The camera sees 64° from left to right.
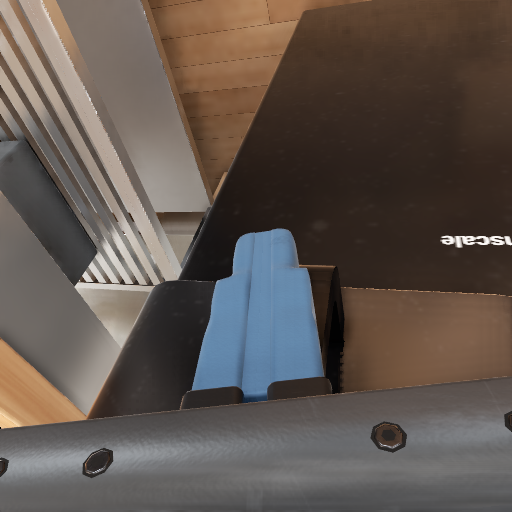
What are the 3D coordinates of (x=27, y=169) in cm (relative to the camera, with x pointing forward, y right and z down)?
(76.7, -42.8, -16.2)

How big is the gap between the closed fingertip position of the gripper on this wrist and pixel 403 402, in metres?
0.10

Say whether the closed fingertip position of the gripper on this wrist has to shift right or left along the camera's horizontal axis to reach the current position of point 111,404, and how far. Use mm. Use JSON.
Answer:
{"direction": "left", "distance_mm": 87}

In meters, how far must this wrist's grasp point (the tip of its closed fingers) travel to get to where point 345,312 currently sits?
0.11

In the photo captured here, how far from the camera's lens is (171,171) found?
3.712 feet

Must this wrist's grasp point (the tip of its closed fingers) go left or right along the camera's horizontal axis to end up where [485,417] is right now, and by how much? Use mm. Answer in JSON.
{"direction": "right", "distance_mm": 26}

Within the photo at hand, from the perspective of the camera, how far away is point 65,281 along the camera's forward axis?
2.027 feet

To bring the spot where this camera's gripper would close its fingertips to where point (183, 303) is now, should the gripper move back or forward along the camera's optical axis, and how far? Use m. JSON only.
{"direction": "forward", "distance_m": 0.123}

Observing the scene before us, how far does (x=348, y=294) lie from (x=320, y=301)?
0.09m

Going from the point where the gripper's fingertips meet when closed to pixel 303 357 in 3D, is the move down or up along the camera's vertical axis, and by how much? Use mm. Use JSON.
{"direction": "down", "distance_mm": 19}

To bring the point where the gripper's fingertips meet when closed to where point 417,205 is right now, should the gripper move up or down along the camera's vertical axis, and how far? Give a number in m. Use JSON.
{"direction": "up", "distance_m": 0.050}

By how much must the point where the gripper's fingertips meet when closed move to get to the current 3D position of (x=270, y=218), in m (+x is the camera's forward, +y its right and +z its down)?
(0.256, 0.009, -0.040)

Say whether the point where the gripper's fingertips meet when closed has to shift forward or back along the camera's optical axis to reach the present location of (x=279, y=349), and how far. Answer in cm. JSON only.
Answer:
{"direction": "back", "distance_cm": 6.4}

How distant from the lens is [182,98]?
1.16m

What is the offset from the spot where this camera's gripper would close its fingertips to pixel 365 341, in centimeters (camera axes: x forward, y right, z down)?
(7.5, 5.6, 4.5)

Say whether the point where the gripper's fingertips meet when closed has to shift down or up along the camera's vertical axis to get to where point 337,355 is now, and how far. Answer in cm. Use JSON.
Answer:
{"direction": "down", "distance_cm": 5.2}

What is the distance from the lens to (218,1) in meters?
0.96

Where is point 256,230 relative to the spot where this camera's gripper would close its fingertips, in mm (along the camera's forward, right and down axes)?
(247, -5, -28)

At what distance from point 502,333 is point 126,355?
0.22m
